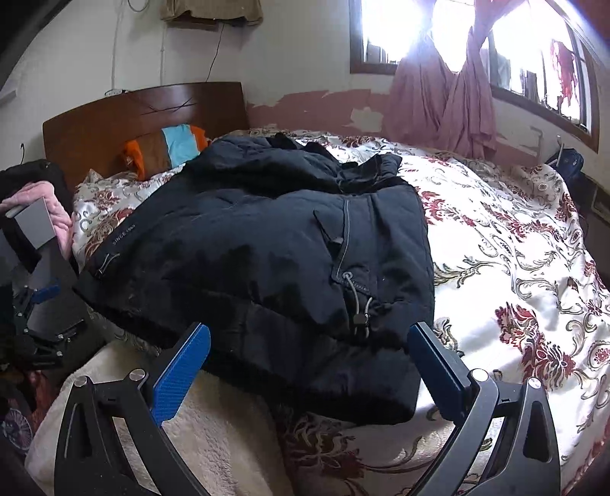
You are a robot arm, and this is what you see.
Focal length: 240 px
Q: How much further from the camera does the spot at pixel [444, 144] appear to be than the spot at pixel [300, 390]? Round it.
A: 101 cm.
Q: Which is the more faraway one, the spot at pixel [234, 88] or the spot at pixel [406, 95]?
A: The spot at pixel [234, 88].
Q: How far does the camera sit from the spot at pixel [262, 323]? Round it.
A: 14 cm.
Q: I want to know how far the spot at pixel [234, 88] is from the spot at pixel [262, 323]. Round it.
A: 175 cm.
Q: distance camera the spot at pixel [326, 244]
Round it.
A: 20 cm.
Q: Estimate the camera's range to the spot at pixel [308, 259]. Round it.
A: 18 cm.
